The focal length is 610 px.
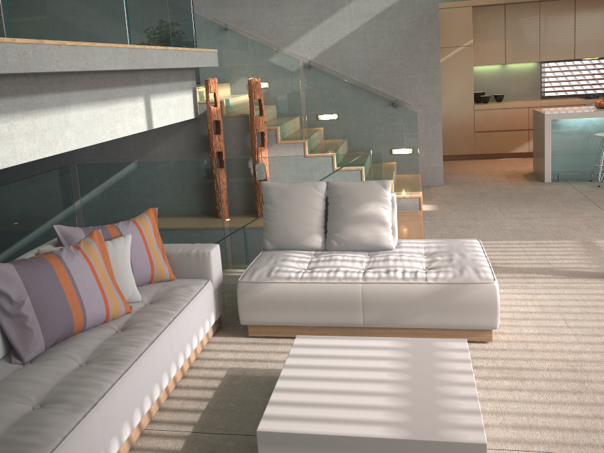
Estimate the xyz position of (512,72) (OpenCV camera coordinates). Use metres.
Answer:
(3.55, -2.60, 10.26)

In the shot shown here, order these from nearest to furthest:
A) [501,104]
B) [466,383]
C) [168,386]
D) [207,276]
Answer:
[466,383]
[168,386]
[207,276]
[501,104]

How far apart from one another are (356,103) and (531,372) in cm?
419

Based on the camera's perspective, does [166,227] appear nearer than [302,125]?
Yes

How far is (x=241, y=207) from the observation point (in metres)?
5.24

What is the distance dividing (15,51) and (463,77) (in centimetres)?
785

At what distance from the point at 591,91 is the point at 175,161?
26.2 feet

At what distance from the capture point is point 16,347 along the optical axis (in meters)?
3.00

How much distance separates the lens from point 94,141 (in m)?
4.82

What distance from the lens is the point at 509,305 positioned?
4285 millimetres

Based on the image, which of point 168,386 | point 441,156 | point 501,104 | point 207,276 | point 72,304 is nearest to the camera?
point 72,304

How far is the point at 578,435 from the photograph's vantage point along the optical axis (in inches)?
112

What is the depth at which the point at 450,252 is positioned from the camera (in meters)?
4.20

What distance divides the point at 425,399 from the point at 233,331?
5.65ft

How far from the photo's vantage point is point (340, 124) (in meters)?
7.02

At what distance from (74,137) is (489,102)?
305 inches

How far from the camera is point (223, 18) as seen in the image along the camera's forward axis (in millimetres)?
8228

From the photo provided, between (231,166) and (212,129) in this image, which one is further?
(212,129)

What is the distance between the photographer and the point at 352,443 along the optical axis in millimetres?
2518

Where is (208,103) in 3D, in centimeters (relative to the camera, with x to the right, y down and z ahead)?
(-107, -141, 693)

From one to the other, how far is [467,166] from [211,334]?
6.58m

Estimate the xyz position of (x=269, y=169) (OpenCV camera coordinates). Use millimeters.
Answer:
(-270, -476, 5108)
